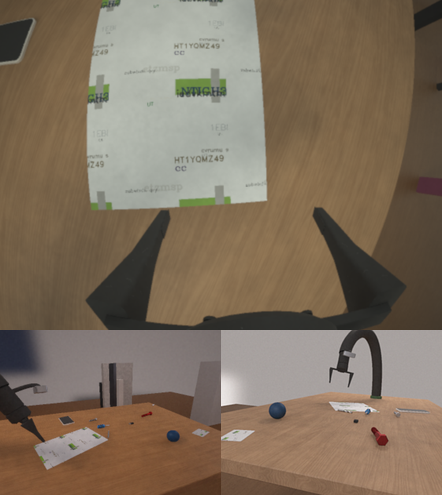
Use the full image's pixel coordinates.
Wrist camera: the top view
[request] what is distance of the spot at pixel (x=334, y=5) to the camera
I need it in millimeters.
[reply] Around 285 mm.
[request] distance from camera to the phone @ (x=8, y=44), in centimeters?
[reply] About 20.5 cm.
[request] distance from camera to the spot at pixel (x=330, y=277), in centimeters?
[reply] The depth is 29.1 cm.
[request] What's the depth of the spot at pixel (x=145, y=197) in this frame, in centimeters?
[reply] Its depth is about 25.1 cm.
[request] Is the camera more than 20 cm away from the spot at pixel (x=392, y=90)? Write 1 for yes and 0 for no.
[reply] 1
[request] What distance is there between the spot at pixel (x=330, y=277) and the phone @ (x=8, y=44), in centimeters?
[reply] It comes to 59.3 cm.
